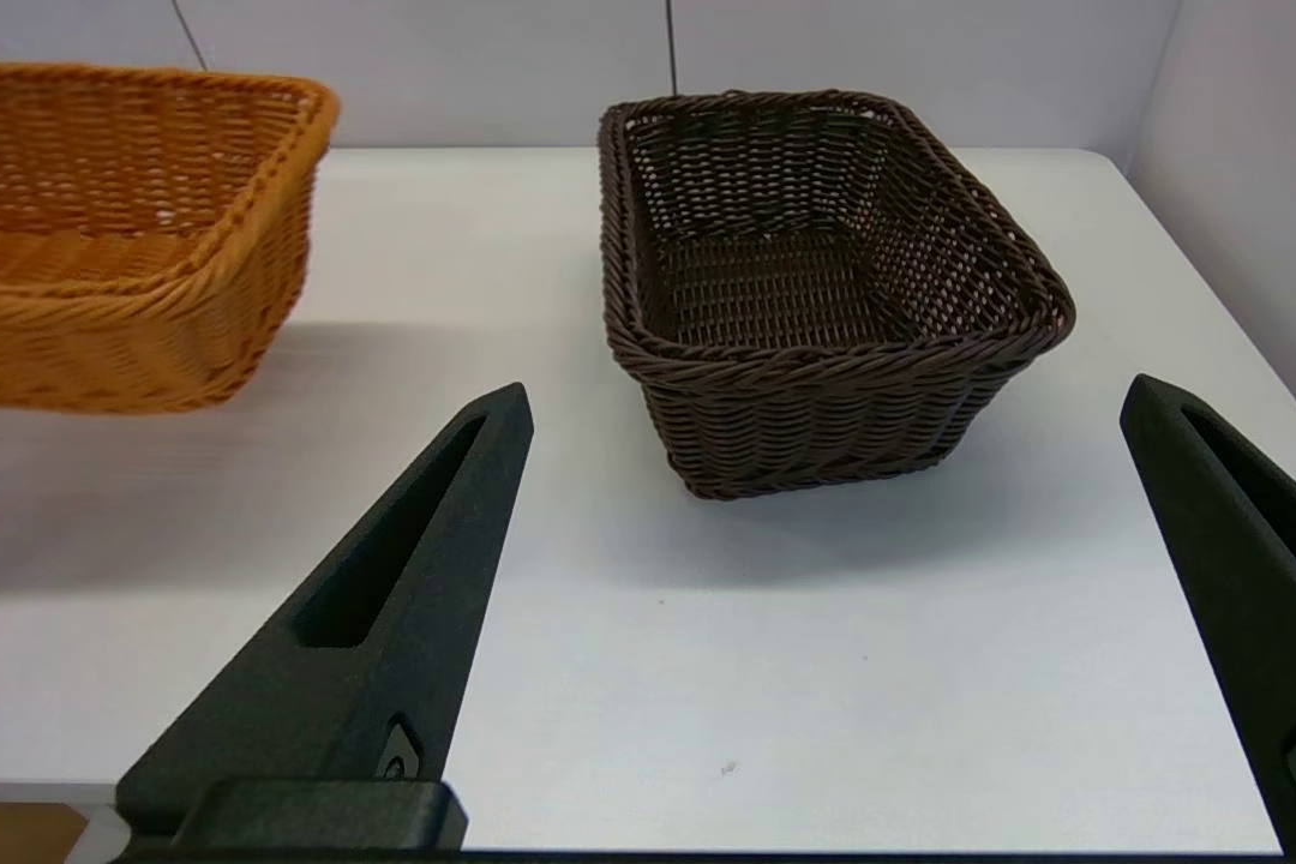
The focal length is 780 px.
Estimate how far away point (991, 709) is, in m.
0.279
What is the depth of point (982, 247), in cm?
37.4
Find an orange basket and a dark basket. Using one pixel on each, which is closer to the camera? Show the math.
Orange basket: pixel (147, 160), depth: about 42.9 cm
Dark basket: pixel (834, 295), depth: about 48.7 cm
Comparison: 42.9 < 48.7
Closer: orange basket
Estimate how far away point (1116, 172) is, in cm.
64.4
